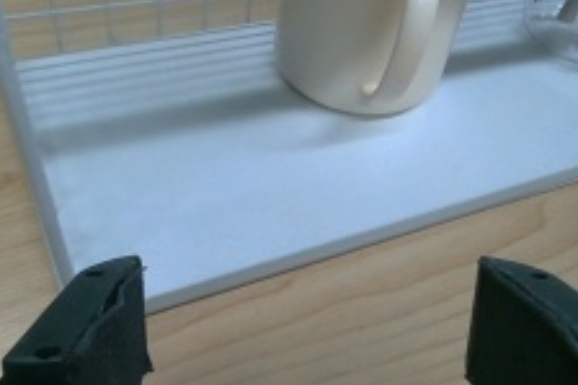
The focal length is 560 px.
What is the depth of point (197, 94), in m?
0.27
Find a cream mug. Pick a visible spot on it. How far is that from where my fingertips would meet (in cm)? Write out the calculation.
Where the fingertips would meet: pixel (300, 301), depth: about 11.4 cm
Cream mug: pixel (372, 6), depth: about 21.9 cm
Forward = object depth - fingertip depth = 21.9 - 11.4 = 10.5 cm
Right of the fingertips: about 3.7 cm
Down from the fingertips: about -10.8 cm
Straight-line distance = sqrt(forward^2 + right^2 + down^2) = sqrt(10.5^2 + 3.7^2 + (-10.8)^2) = 15.5 cm
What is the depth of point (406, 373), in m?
0.21
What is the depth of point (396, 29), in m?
0.22
